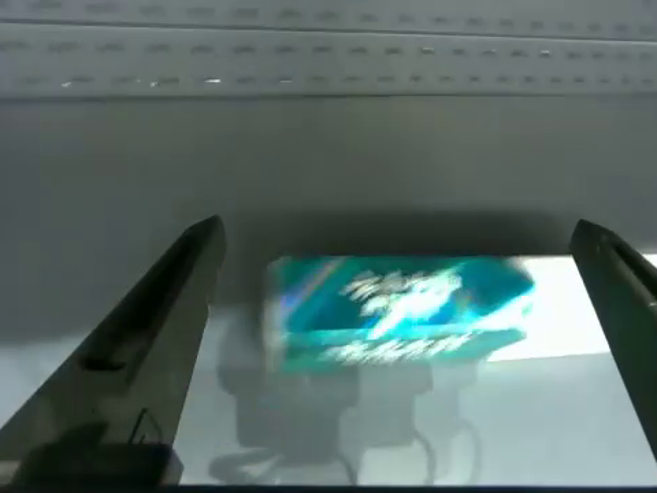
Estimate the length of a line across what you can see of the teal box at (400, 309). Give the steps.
Actual span ~ 12.1 cm
Edge pixels: (265, 314), (531, 305)
Span in pixels = sqrt((531 - 265)**2 + (314 - 305)**2) = 266 px
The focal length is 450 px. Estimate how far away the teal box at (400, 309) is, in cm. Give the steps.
Depth = focal length * actual span / span in pixels = 450 * 12.1 / 266 = 20.5 cm
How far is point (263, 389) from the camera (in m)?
0.227
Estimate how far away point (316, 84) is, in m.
0.333
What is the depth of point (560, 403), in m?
0.244
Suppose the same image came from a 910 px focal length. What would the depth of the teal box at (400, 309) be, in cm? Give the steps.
Depth = focal length * actual span / span in pixels = 910 * 12.1 / 266 = 41.4 cm
